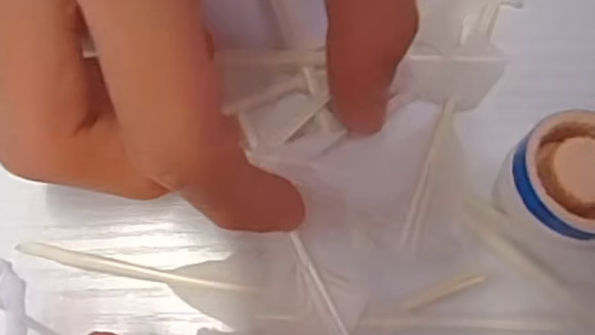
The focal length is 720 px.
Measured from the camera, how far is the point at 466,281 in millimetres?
171

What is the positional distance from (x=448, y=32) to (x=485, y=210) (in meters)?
0.043

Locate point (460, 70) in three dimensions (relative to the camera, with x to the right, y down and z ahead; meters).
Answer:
(0.039, -0.024, 0.179)

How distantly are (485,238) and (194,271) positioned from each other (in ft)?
0.219

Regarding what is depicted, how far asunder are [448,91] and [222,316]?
0.076 metres

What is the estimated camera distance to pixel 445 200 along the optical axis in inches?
6.84

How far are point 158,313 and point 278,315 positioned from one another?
0.029 meters

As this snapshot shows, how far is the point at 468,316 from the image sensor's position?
168 millimetres

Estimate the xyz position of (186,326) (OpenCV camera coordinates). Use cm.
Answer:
(-2.6, 3.6, 16.6)

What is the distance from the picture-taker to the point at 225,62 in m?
0.173

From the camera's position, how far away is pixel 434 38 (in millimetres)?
177

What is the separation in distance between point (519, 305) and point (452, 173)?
0.032m

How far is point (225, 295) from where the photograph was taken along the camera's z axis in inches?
6.47

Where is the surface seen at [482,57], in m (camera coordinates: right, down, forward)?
(0.044, -0.027, 0.179)

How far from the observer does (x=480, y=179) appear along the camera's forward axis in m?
0.178

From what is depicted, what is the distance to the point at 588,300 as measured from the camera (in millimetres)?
171

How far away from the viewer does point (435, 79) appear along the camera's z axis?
178mm

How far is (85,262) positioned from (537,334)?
10.2 centimetres
